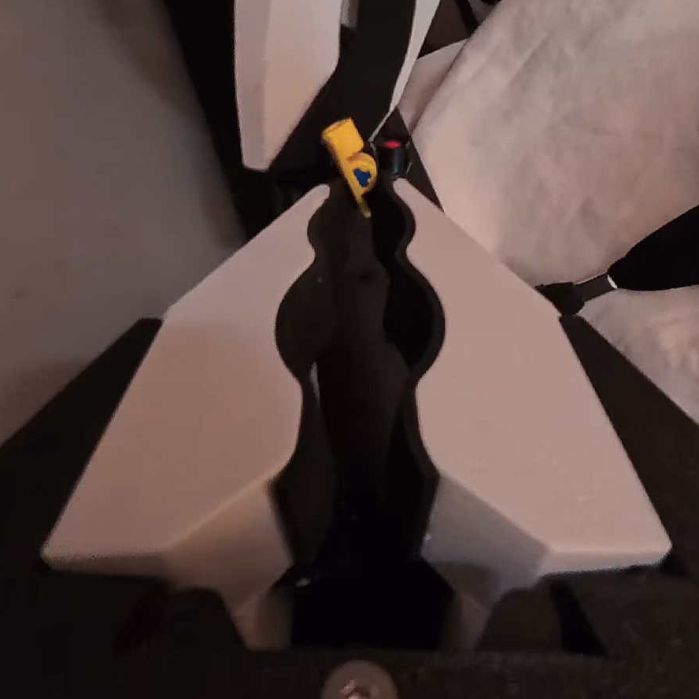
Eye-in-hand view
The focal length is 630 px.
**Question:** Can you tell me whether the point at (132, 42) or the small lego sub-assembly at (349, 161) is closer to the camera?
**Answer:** The small lego sub-assembly at (349, 161).

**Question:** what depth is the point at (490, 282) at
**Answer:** 10.3 cm.

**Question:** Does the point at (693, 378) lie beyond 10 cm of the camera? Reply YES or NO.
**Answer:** YES.

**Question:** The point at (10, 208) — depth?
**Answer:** 15.2 cm.

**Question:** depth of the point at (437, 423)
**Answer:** 8.0 cm.

